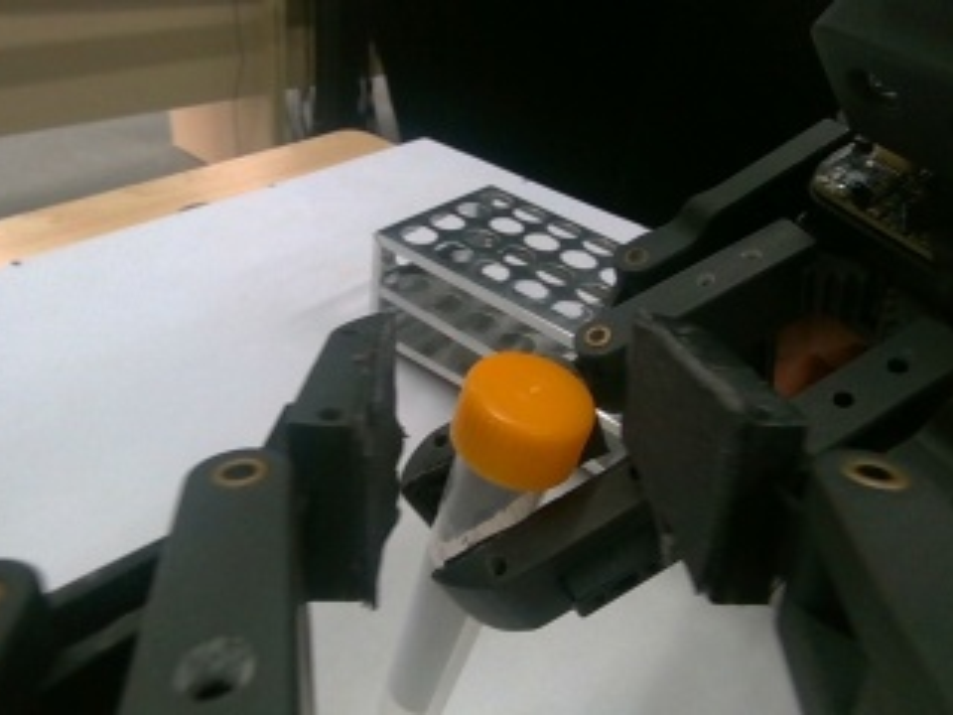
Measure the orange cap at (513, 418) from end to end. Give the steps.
Actual size ≈ 1.9 cm
Edges: (461, 401), (585, 442)
Size in pixels = √((585 - 461)² + (442 - 401)²) = 131 px
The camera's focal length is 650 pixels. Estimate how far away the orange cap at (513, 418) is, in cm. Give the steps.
Distance from the camera = focal length × actual size / size in pixels = 650 × 1.9 / 131 = 9.4 cm
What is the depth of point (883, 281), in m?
0.12
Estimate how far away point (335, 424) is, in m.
0.07
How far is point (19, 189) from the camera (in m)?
1.89
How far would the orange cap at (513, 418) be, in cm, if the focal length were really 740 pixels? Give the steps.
Distance from the camera = focal length × actual size / size in pixels = 740 × 1.9 / 131 = 10.7 cm
